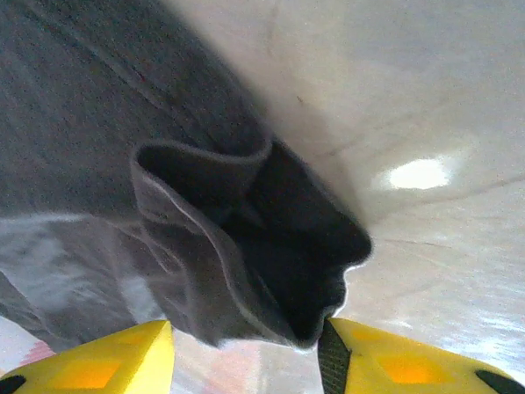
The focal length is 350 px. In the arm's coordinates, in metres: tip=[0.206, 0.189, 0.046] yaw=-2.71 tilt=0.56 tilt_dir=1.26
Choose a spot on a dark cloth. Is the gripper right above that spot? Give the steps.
Dark cloth: at (200, 221)
Where the gripper would land: (260, 296)
Offset right in the image ≈ -0.018 m
Offset up in the image ≈ 0.023 m
Image right, in the arm's axes = (cos(yaw), sin(yaw)) = (cos(-2.71), sin(-2.71)) = (-0.908, -0.418)
Image up, in the arm's axes = (-sin(yaw), cos(yaw)) = (0.418, -0.908)
Move = offset right × image right + offset up × image up = -0.018 × (-0.908, -0.418) + 0.023 × (0.418, -0.908) = (0.026, -0.013) m
New position = tip + move = (0.206, 0.189) + (0.026, -0.013) = (0.232, 0.176) m
Distance to move = √(0.026² + (-0.013)²) = 0.029 m
Lined up (within 0.02 m)? 0.029 ≥ 0.02, so no
